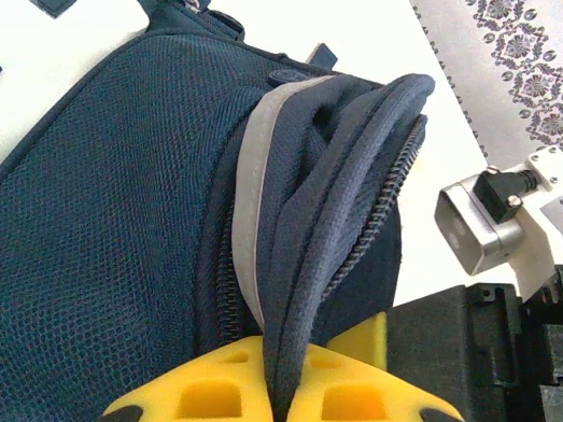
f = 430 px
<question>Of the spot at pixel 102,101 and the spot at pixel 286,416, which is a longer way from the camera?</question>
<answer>The spot at pixel 102,101</answer>
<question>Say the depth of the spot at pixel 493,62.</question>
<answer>Around 60.6 cm</answer>
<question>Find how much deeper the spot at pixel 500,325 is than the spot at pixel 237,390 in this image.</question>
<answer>Around 10.2 cm</answer>
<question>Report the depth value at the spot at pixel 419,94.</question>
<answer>Around 9.2 cm</answer>
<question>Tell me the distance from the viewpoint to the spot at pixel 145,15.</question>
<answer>Around 21.7 cm</answer>
